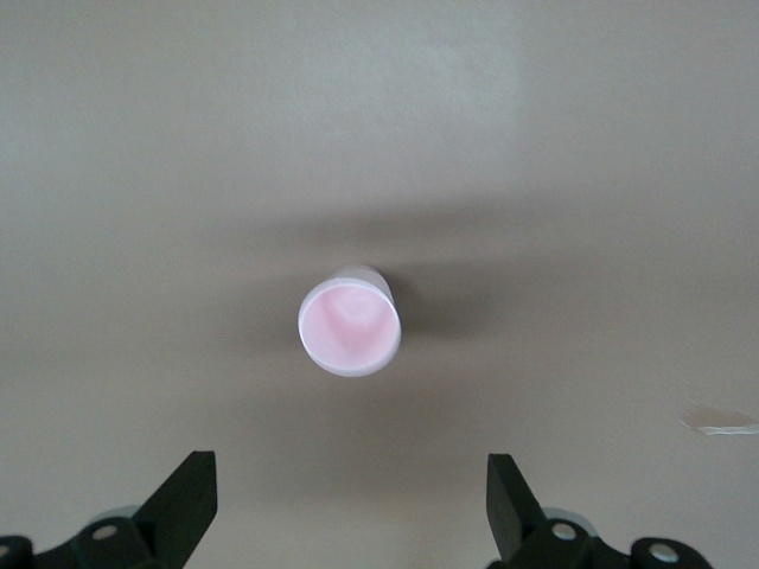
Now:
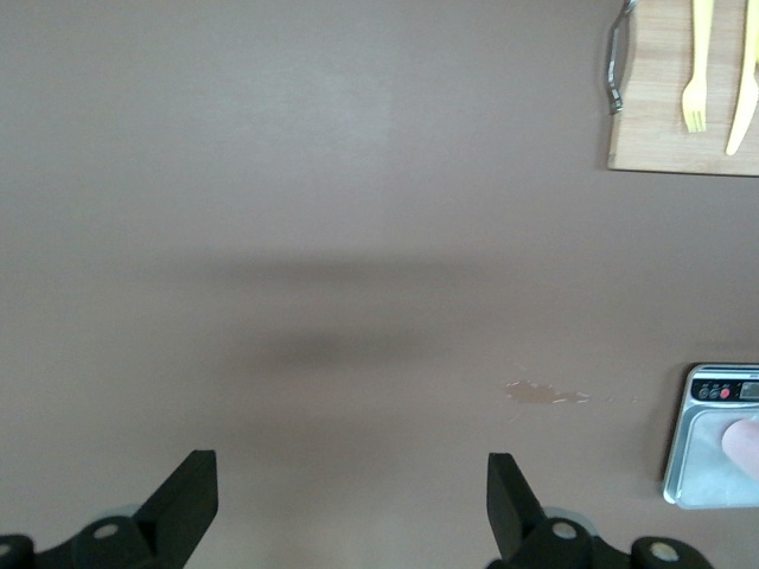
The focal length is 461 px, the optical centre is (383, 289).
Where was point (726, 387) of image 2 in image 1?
out of view
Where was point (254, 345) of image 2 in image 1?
[370, 387]
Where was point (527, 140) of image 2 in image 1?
[717, 91]
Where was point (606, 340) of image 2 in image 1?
out of view
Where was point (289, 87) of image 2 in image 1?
[387, 69]
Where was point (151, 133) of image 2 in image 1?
[227, 153]
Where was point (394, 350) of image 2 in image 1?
[540, 381]
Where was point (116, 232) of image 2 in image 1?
[203, 274]
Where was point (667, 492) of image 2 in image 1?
out of view
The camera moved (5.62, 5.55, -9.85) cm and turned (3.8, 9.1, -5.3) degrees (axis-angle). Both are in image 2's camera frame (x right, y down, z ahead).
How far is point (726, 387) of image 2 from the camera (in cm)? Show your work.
In image 1: out of view, so can't triangulate
Estimated depth ≈ 58.3 cm
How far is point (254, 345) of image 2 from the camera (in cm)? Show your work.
In image 1: (370, 387)
Lens distortion: small
Corrected for the turn = (370, 387) rotated by (-3.8, -9.1, 5.3) degrees = (284, 417)
Parallax in y = 417 − 345 = 72 px
Pixels from centre = 417 − 289 = 128 px
Depth = (focal length × move down − pixels from centre × move ahead) ÷ parallax = (461 × 5.55 − 128 × (-9.85)) ÷ 72 = (2558.55 − (-1260.8)) ÷ 72 = 3819.35 ÷ 72 = 53.0 cm
